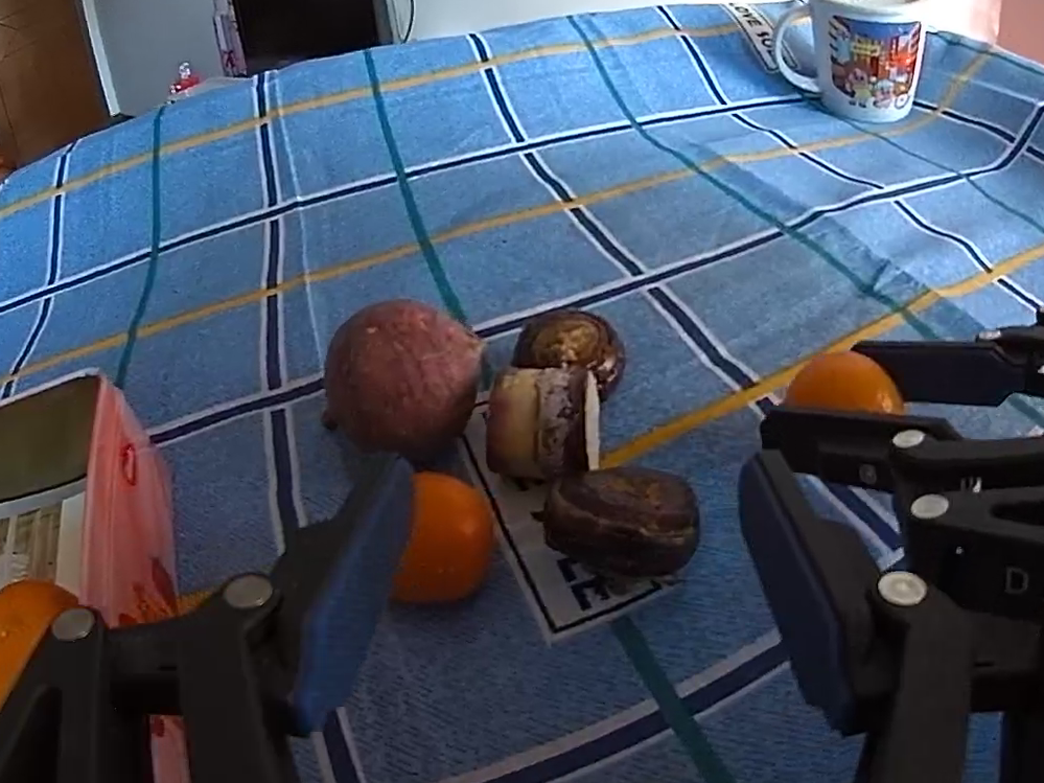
Input: Splitting the image with a vertical line between the dark brown fruit @ (626, 523) and the small orange @ (446, 555), is the dark brown fruit @ (626, 523) in the left or right part?
Output: Right.
Input: Approaching the small orange @ (446, 555) to sweep it apart from the dark brown fruit @ (626, 523): come at it from the right or left, in camera terms?
Output: Right.
